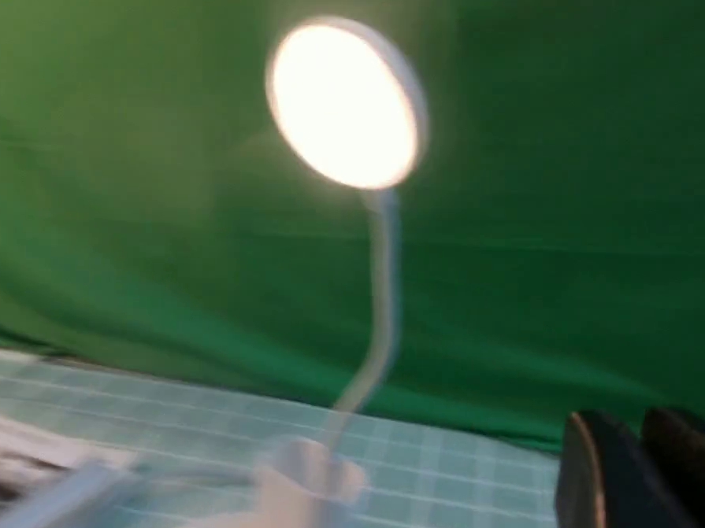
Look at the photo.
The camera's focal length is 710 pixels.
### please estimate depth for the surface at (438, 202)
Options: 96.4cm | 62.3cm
62.3cm

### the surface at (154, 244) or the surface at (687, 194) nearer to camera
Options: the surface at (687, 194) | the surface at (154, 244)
the surface at (687, 194)

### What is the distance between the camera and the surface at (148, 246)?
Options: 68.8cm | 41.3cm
68.8cm

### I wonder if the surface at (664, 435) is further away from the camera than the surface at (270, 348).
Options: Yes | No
No

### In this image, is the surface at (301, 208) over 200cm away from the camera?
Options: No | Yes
No

